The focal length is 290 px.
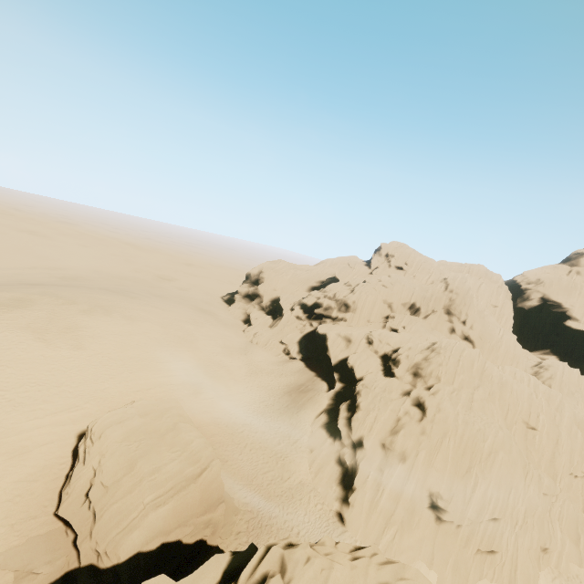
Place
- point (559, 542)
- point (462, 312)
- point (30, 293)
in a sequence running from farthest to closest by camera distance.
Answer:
point (462, 312) → point (30, 293) → point (559, 542)

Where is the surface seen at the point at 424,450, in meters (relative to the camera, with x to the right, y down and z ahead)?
(11.08, 13.22, 24.38)

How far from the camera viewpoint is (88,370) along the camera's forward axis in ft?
87.7

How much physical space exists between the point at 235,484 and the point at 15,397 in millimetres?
17765

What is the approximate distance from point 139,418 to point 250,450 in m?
11.9

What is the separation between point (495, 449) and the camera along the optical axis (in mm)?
24688

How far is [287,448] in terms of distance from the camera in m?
28.8

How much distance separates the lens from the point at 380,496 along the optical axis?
75.3 feet

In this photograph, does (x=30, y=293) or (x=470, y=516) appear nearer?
(x=470, y=516)

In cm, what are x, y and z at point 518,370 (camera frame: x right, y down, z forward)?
(3237, 1114, 4169)

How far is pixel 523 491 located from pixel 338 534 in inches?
604

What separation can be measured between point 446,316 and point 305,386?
29.2 meters

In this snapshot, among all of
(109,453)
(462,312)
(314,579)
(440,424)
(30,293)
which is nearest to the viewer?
(314,579)

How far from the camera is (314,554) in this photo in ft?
32.1

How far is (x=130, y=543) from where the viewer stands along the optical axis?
14.9 meters

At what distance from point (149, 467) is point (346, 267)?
55.5 metres

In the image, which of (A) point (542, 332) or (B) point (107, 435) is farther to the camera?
(A) point (542, 332)

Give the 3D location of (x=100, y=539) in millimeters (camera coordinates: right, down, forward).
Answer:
(-9795, 12693, 14961)

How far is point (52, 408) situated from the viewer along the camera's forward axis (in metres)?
21.9

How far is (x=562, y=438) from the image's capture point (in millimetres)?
33406

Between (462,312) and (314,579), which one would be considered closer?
(314,579)

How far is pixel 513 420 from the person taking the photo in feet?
114

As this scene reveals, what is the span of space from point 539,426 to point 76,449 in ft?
153
